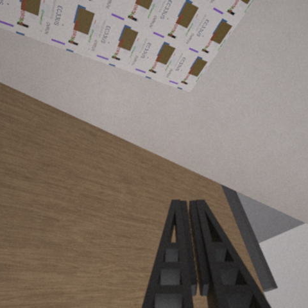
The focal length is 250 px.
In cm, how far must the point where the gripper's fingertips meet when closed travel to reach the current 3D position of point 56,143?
73.0

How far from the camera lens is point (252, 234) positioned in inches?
66.01

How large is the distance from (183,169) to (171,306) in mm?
1170

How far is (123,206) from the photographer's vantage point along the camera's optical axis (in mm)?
802

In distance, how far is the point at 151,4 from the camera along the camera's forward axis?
0.274m

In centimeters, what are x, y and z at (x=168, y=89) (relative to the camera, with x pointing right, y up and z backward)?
(2.1, 9.2, -36.6)

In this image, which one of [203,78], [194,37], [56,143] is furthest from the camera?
[56,143]

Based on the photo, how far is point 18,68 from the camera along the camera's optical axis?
11.97 inches

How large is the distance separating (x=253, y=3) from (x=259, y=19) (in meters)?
0.023

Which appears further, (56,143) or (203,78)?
(56,143)

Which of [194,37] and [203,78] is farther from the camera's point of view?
[203,78]

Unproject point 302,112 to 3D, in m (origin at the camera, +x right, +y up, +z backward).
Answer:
(0.270, 0.075, -0.458)

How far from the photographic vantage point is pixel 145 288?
0.685m

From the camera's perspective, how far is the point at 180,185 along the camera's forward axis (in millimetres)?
1123

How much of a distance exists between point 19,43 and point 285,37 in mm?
326

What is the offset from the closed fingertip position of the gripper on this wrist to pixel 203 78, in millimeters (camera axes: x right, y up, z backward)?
(58, 126, -269)

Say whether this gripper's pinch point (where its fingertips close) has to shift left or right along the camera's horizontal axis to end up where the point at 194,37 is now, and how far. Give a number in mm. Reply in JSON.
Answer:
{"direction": "right", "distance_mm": 37}

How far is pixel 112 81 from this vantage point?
1.112 ft

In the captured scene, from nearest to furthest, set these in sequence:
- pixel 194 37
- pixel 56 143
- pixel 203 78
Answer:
pixel 194 37
pixel 203 78
pixel 56 143

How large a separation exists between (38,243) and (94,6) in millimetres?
491

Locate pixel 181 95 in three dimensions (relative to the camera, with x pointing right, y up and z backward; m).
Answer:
(0.042, 0.087, -0.378)

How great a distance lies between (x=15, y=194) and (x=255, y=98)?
0.540 metres

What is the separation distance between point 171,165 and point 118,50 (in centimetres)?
88.8

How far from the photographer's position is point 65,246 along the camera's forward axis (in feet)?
1.953

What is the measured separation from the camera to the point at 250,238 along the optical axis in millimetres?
1639
